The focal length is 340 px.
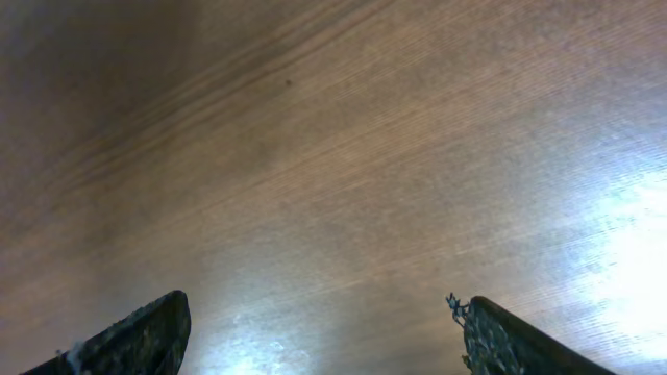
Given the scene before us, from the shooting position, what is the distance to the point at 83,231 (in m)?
0.35

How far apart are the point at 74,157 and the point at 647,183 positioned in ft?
1.56

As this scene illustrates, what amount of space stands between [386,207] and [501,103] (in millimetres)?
107

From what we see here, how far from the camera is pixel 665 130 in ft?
0.66

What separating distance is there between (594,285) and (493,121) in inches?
5.24

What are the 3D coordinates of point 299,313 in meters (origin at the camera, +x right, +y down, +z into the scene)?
(-0.028, 0.113, 0.301)

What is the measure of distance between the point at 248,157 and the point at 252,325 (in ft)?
0.52

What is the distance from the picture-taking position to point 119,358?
6.3cm

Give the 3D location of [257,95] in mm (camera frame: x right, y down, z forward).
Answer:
(-58, -73, 269)

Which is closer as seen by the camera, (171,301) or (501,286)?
(171,301)

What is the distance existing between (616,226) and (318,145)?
210 mm

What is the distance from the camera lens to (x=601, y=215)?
0.721 feet

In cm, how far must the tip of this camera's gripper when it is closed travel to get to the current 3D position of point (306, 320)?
22.3

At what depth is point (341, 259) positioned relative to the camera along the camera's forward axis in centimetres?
27.9

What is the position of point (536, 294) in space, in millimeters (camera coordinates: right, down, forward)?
(148, 78, 241)

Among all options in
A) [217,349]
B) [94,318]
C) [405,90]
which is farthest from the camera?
[94,318]

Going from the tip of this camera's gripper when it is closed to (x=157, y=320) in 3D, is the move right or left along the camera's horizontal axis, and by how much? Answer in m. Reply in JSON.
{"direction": "left", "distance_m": 0.039}

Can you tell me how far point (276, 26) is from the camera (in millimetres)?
253

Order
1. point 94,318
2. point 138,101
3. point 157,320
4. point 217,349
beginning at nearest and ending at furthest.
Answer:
point 157,320 → point 138,101 → point 217,349 → point 94,318

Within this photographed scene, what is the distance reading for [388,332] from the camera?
0.28 meters

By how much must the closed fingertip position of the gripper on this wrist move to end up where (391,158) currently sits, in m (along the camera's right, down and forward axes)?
(0.045, -0.055, 0.155)

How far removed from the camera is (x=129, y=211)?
332 mm

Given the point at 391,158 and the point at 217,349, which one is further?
the point at 217,349

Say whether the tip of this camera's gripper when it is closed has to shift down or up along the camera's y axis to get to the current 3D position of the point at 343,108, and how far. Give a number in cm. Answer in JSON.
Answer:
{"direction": "up", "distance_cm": 9.3}

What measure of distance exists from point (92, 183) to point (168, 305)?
326 mm

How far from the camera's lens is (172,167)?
1.005 ft
